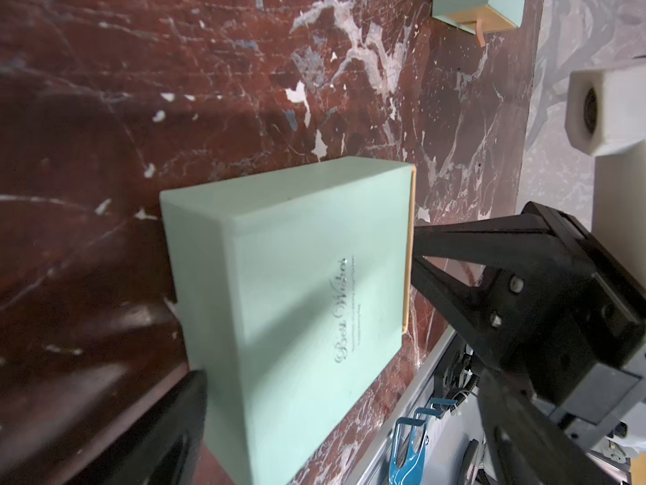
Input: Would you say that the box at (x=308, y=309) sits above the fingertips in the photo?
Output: Yes
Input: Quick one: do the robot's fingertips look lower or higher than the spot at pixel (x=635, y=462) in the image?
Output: Higher
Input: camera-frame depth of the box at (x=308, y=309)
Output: 9.5 cm
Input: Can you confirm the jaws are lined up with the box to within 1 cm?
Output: No
